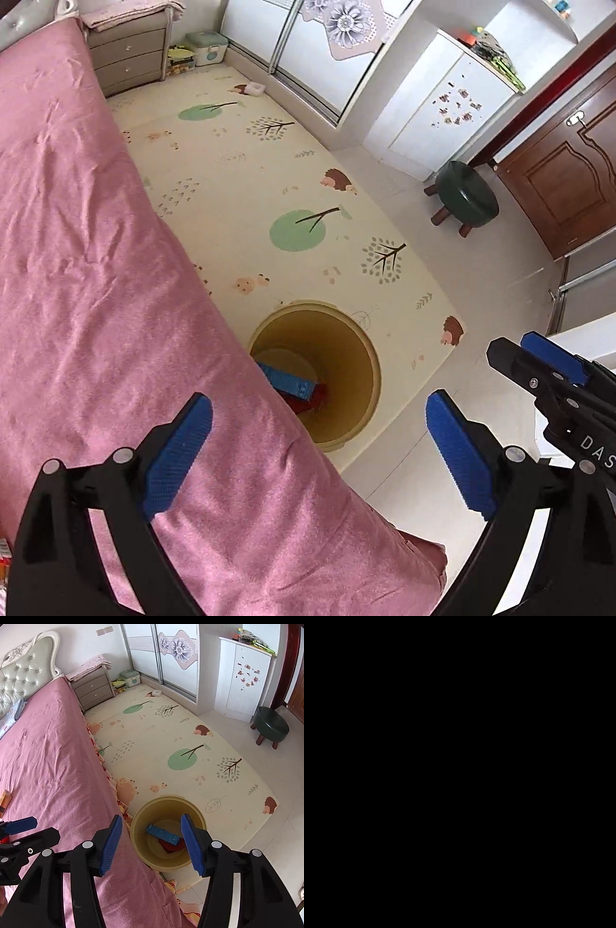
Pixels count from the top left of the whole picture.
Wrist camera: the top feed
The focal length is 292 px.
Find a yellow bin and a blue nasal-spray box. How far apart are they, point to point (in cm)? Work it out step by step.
Yellow bin: pixel (356, 342), depth ≈ 61.9 cm
Blue nasal-spray box: pixel (286, 378), depth ≈ 67.9 cm
Gap in the image plane ≈ 18.2 cm
Depth gap = 67.9 - 61.9 = 6.0 cm
Total distance = sqrt(gap in the image plane^2 + depth gap^2) = sqrt(18.2^2 + 6.0^2) = 19.2 cm
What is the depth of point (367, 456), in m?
0.808
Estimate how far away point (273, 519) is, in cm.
21.3
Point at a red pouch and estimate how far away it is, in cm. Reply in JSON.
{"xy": [305, 403], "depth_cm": 74.0}
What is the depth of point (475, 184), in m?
1.123
